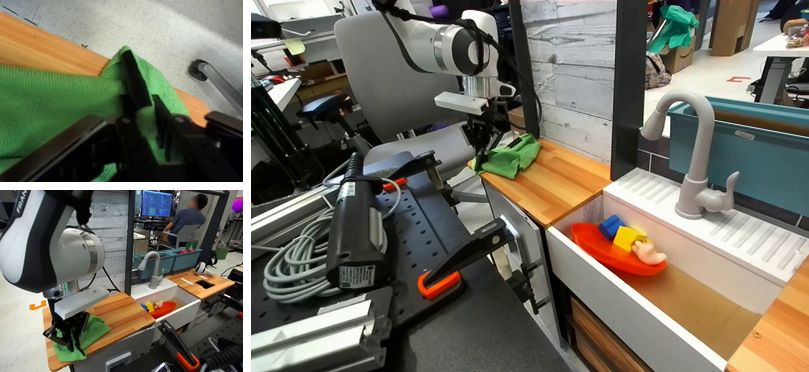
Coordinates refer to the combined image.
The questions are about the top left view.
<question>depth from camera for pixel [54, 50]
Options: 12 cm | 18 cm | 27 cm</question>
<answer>18 cm</answer>
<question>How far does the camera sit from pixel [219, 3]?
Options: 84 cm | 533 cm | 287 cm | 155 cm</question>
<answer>84 cm</answer>
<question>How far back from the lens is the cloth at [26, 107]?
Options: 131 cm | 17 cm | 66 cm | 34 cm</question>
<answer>17 cm</answer>
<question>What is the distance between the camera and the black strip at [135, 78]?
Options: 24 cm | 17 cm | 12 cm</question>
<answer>17 cm</answer>
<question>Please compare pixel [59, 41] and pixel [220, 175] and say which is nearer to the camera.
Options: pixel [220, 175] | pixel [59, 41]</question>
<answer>pixel [220, 175]</answer>
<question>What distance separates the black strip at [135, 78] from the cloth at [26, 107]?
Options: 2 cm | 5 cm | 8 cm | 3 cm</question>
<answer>8 cm</answer>
